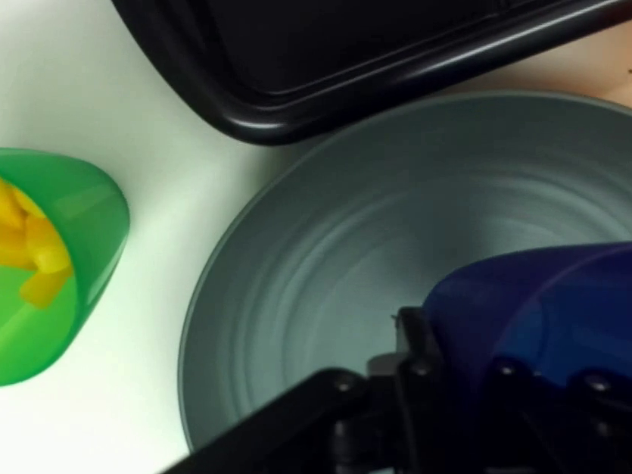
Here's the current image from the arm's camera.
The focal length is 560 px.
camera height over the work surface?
9.2 inches
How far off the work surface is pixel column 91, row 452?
0.0 inches
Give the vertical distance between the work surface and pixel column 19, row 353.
2.5 inches
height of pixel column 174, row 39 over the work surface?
1.2 inches
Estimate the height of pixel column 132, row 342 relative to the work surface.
0.0 inches
